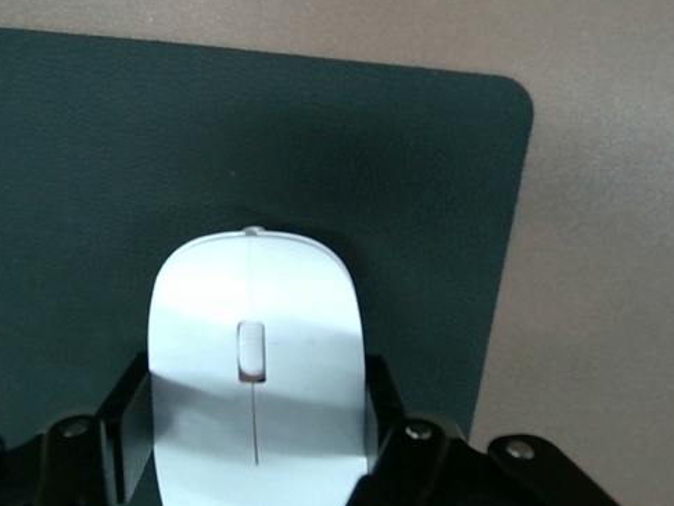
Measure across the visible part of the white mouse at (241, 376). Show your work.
True size ~ 5.4 cm
Opposite edges: (153, 378), (364, 374)
Apparent size = sqrt((364 - 153)**2 + (378 - 374)**2) = 211 px
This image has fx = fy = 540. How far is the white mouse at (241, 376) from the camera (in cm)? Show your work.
Depth = focal length * true size / apparent size = 540 * 5.4 / 211 = 13.8 cm
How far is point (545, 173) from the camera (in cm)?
15.8
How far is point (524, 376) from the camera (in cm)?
17.1
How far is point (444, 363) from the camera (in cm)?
17.1
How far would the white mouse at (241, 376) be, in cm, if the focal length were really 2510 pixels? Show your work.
Depth = focal length * true size / apparent size = 2510 * 5.4 / 211 = 64.2 cm
